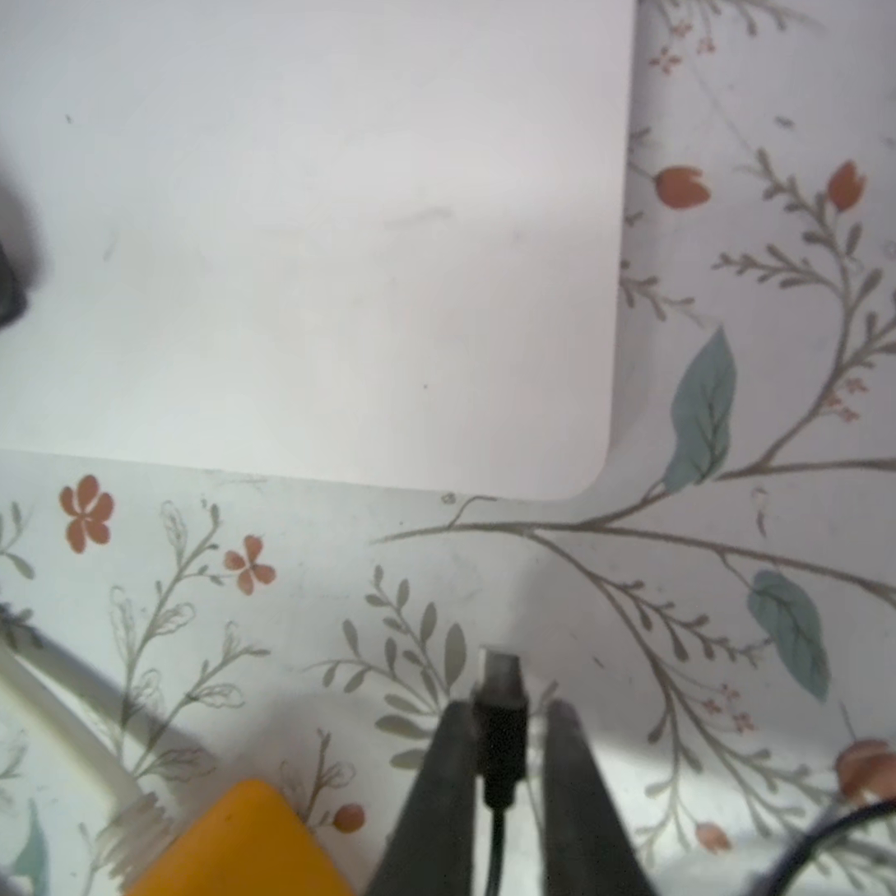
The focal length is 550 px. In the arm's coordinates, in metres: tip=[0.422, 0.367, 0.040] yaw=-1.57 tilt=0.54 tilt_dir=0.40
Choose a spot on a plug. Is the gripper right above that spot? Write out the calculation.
Plug: pixel (500, 704)
Where the gripper would land: (515, 731)
Offset right in the picture: about -0.003 m
Offset up in the picture: about 0.004 m
Picture right, in the arm's axes = (cos(yaw), sin(yaw)) = (cos(-1.57), sin(-1.57)) = (0.001, -1.000)
Picture up, in the arm's axes = (-sin(yaw), cos(yaw)) = (1.000, 0.001)
Move = offset right * picture right + offset up * picture up = -0.003 * (0.001, -1.000) + 0.004 * (1.000, 0.001) = (0.004, 0.003) m
Target = tip + move = (0.422, 0.367) + (0.004, 0.003) = (0.426, 0.370) m
Length of the move = sqrt(0.004^2 + 0.003^2) = 0.005 m
Lined up (within 0.02 m)? 0.005 < 0.02, so yes
